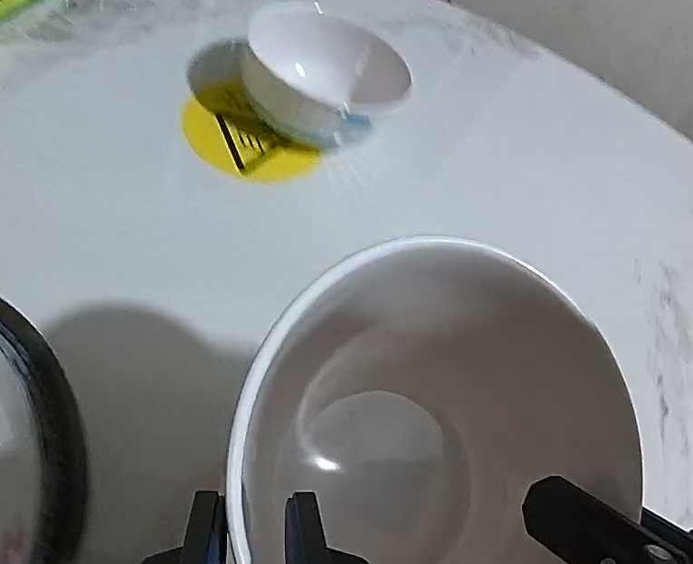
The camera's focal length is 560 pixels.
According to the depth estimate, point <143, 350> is 26.1cm from the camera.
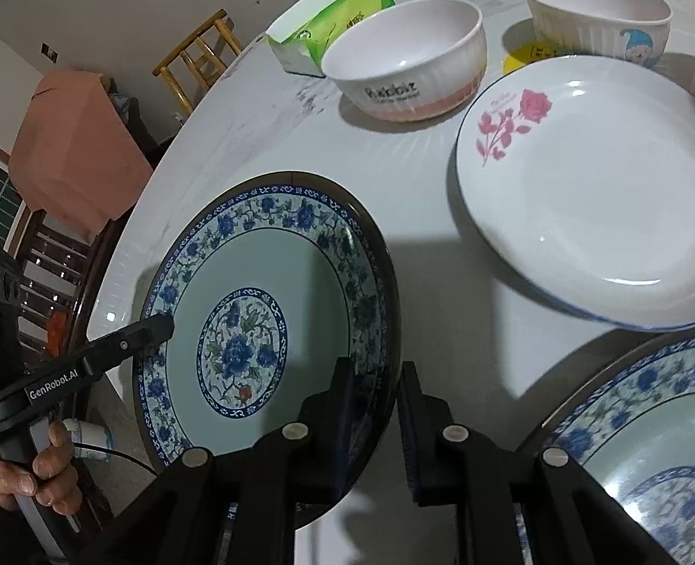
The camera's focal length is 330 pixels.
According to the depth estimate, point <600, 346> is 10.9cm from the camera.
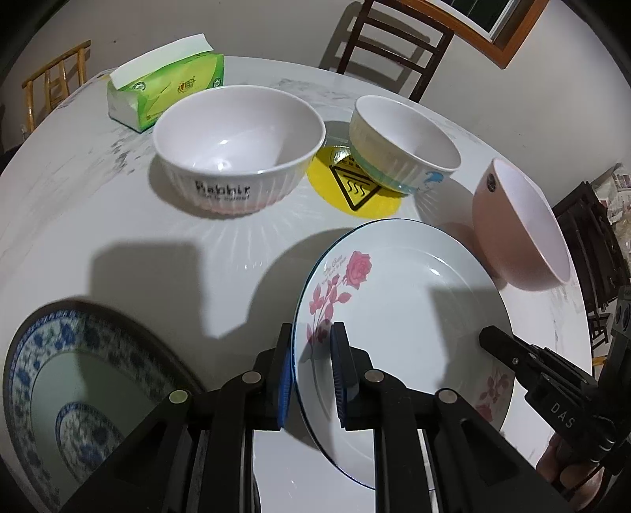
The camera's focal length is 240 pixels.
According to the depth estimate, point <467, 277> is 16.4cm from the camera.
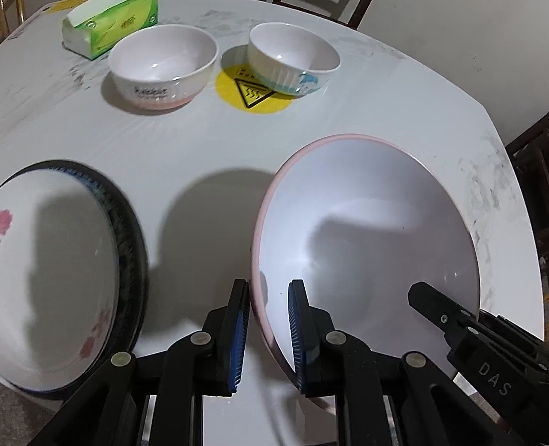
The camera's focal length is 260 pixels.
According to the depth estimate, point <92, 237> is 17.7cm from the camera.
